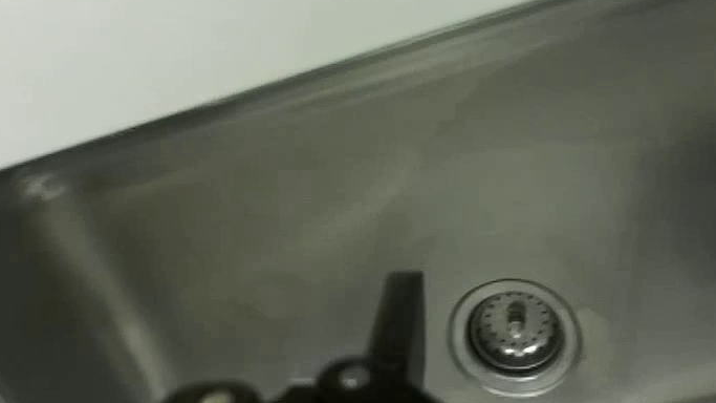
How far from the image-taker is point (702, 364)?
0.625 metres

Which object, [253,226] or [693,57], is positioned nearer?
[693,57]

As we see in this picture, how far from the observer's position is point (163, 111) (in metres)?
0.528

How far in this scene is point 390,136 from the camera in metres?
0.623

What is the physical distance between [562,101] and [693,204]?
0.438ft

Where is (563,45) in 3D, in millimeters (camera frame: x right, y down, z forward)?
(152, -116, 558)

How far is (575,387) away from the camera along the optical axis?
26.14 inches

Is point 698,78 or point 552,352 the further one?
point 552,352

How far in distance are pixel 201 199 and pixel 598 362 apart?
0.370 meters

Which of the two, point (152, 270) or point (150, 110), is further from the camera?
point (152, 270)

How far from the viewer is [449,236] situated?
2.097ft

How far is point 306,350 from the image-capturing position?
70.9 cm

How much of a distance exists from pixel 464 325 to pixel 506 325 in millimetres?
37

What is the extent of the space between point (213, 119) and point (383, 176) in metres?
0.143

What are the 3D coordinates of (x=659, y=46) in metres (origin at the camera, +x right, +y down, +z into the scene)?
(0.219, -0.114, 0.537)

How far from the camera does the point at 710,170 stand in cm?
56.1

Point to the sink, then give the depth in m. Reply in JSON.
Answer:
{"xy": [542, 181], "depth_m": 0.602}

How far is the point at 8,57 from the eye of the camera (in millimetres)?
545
